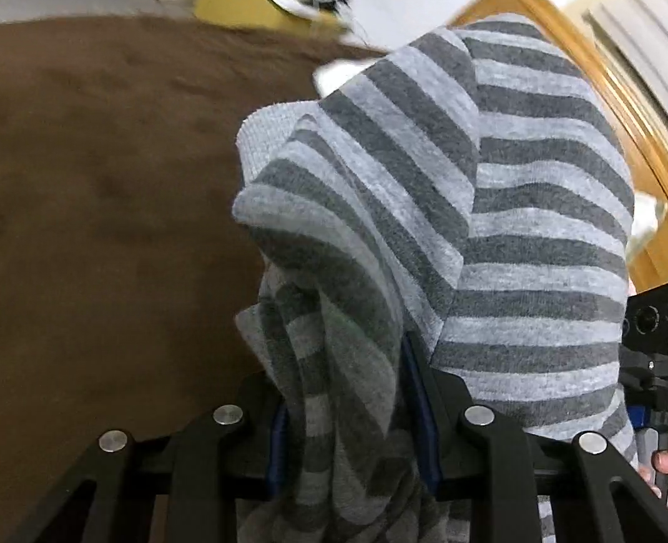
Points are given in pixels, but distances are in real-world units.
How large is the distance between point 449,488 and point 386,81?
0.114 m

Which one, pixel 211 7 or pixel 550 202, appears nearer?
pixel 550 202

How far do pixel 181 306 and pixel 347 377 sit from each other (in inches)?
9.18

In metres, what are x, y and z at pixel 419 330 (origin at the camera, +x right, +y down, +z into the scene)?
(0.025, 0.017, 0.109)

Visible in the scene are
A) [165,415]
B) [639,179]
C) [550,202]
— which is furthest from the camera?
[639,179]

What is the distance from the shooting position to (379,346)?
0.091 m

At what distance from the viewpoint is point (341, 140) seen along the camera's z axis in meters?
0.112

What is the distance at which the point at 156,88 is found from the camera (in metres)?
0.358

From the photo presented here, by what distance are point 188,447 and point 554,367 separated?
99 mm

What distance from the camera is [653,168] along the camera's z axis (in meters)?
0.780

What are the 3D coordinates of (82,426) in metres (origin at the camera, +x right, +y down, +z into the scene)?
(-0.165, 0.103, 0.199)

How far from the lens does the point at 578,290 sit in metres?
0.103

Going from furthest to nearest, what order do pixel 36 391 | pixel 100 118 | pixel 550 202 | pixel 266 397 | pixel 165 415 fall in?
pixel 100 118, pixel 165 415, pixel 36 391, pixel 550 202, pixel 266 397

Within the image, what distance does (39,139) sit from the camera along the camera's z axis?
0.248 m

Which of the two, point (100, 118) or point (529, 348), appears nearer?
point (529, 348)

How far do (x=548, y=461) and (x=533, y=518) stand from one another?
0.022 metres

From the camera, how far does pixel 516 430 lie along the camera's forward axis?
70 mm

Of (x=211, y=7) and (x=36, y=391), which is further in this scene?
(x=211, y=7)

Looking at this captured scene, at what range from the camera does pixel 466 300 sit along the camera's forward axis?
11.2 cm

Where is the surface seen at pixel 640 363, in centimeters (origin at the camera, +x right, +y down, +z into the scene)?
(15.2, 4.9, 14.4)

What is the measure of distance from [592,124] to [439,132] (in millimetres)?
62

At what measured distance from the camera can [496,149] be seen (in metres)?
0.117

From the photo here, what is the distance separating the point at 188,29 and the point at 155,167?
264 millimetres
